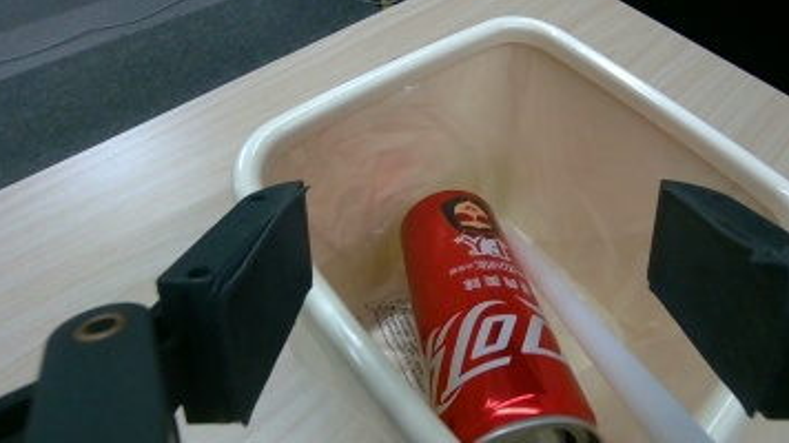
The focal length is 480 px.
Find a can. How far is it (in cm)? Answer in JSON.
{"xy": [486, 328], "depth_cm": 18.0}
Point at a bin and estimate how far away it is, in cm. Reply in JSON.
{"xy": [309, 129], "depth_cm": 16.9}
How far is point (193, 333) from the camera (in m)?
0.065
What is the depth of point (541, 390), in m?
0.159
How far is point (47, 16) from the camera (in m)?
1.346
